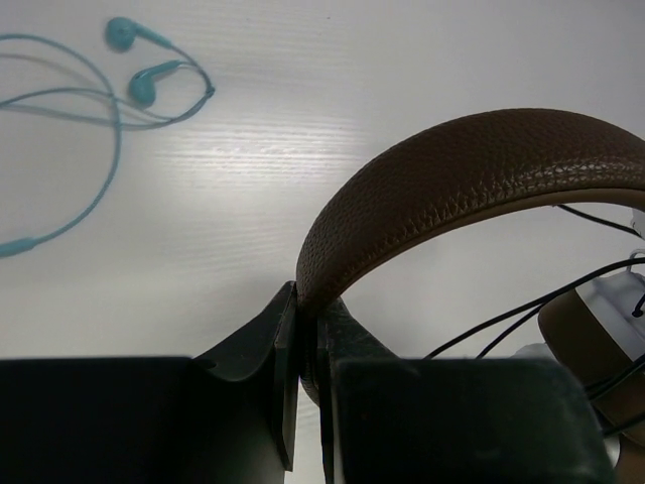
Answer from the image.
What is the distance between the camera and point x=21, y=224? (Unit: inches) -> 8.7 in.
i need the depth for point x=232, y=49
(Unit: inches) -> 10.6 in.
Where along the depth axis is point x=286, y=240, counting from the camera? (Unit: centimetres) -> 28.1 cm.
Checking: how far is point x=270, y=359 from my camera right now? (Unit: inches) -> 3.1 in.
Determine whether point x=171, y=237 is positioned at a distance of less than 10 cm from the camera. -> No.
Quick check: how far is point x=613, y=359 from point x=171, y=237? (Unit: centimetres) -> 24.1 cm.
